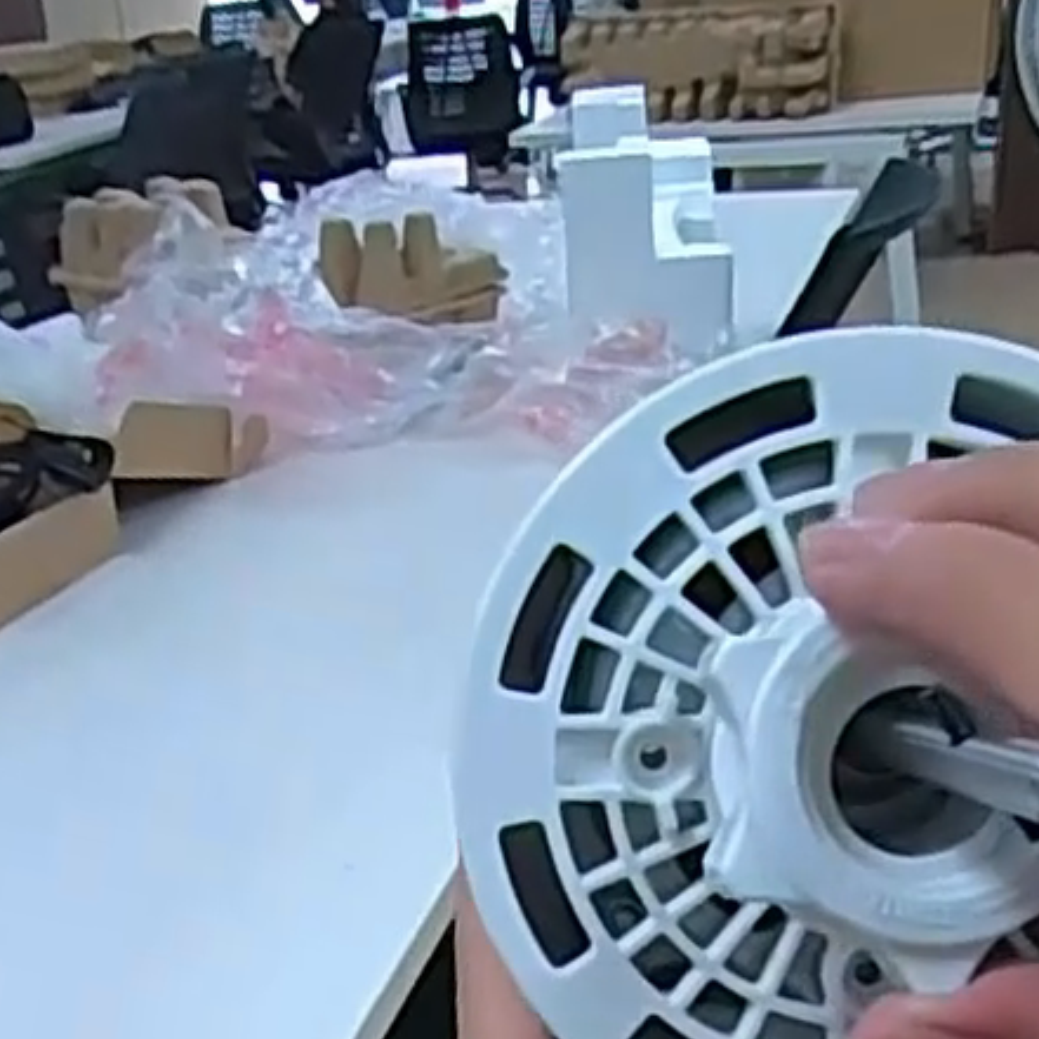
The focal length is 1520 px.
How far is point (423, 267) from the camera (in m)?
1.65
